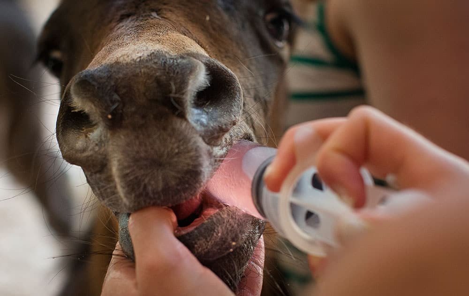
Operator: open gripper how much for the white plastic syringe @ (294,198), in cm?
Robot: 4.4 cm
Operator: How far off is the white plastic syringe @ (294,198) from whoever took this picture, in cm?
Robot: 35.8 cm
